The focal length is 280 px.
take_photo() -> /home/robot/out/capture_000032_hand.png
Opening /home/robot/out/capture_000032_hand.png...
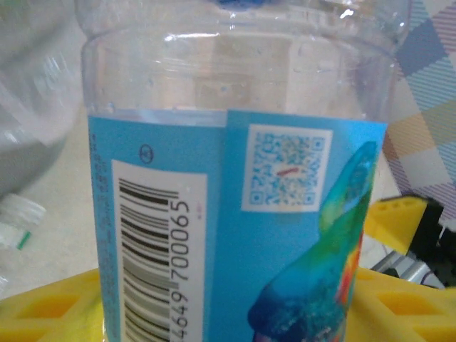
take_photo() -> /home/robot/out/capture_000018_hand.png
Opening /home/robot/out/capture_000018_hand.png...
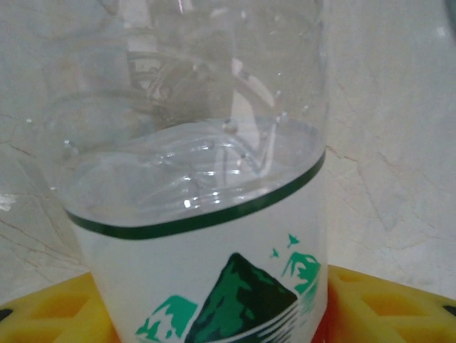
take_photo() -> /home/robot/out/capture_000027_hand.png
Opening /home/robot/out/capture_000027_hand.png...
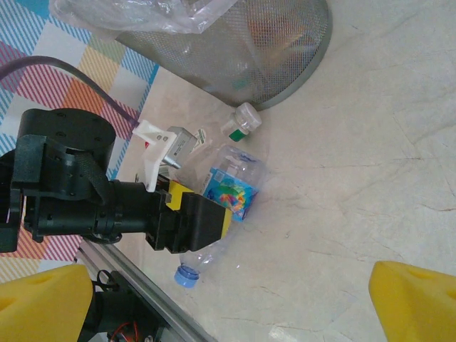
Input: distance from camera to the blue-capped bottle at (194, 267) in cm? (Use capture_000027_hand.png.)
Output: It's 39.8 cm away.
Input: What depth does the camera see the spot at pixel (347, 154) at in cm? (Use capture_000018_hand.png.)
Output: It's 14.3 cm away.
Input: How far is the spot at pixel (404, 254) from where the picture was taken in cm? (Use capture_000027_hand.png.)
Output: Maybe 25.4 cm.
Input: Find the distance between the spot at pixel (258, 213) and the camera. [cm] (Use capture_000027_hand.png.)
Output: That's 37.9 cm.
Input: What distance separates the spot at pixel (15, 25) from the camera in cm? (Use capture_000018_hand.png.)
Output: 7.9 cm from the camera.
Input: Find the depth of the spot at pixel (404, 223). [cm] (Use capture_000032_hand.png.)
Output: Somewhere near 26.2 cm.
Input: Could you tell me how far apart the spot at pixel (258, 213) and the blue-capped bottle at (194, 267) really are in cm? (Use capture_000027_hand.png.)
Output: That's roughly 12.1 cm.
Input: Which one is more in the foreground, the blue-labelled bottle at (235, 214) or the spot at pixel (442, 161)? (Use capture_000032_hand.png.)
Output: The blue-labelled bottle at (235, 214) is nearer the lens.
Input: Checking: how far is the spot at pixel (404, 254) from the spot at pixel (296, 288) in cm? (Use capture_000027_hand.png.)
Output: Best guess: 11.7 cm.
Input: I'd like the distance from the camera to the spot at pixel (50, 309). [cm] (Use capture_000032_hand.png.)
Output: I'd estimate 7.0 cm.
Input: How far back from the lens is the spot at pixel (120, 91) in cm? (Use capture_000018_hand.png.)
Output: Around 9.4 cm.
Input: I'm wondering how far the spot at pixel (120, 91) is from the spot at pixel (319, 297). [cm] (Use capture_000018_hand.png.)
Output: It's about 8.6 cm.
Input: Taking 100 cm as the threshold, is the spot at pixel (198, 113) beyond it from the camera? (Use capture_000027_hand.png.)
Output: no
